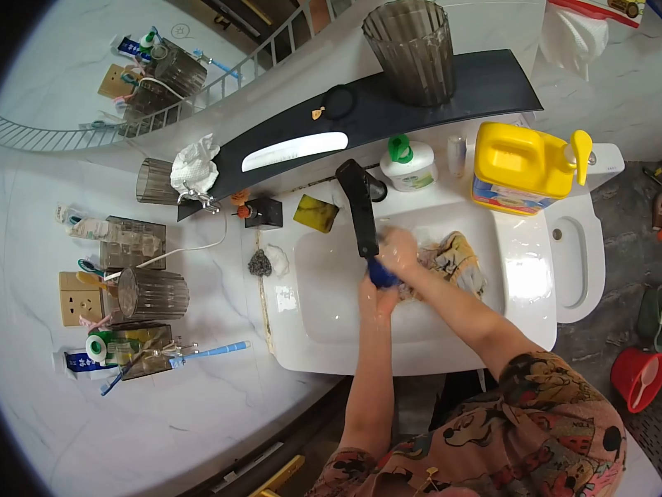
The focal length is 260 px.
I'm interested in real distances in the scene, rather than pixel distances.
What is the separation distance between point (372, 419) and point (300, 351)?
11.77 inches

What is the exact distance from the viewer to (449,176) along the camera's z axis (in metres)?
0.47

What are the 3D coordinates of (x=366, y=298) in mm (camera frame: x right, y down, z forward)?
(67, 96, 480)

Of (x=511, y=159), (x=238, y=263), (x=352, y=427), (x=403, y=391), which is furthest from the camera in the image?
(x=403, y=391)

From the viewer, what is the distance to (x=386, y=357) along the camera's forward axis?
434 millimetres

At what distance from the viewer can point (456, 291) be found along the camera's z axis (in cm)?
37.0

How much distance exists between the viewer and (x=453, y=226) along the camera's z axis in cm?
54.5

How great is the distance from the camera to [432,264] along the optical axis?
560 mm

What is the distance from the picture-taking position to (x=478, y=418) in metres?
0.21

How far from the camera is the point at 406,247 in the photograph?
498 mm

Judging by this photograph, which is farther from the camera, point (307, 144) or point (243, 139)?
point (243, 139)

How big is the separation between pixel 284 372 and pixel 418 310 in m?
0.43

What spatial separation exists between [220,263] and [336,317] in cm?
31.3

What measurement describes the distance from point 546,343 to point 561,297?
2.718 ft

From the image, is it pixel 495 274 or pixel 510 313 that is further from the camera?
pixel 495 274

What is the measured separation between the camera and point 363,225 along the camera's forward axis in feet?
1.40

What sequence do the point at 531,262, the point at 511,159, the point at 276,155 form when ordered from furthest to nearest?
the point at 531,262 → the point at 276,155 → the point at 511,159

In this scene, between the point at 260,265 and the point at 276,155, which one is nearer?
the point at 276,155

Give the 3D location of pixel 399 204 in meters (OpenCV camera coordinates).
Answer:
(0.147, -0.097, 0.535)

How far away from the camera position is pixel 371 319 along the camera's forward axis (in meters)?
0.46

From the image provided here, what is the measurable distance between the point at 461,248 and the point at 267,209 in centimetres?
47.1

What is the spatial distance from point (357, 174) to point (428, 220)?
25.4cm

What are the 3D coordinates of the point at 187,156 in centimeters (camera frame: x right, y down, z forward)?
(-20.7, -12.9, 30.4)
